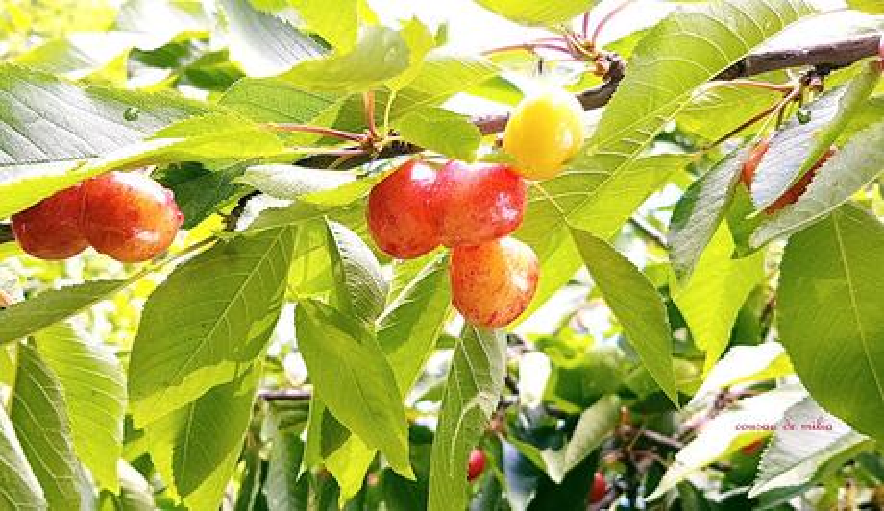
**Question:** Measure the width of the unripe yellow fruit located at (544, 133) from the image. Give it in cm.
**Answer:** 2.3cm

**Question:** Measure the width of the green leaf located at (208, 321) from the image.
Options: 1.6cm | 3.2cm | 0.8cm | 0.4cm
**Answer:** 3.2cm

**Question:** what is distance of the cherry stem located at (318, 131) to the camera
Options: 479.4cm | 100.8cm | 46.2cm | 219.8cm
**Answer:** 46.2cm

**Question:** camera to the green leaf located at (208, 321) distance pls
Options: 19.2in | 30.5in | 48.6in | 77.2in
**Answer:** 19.2in

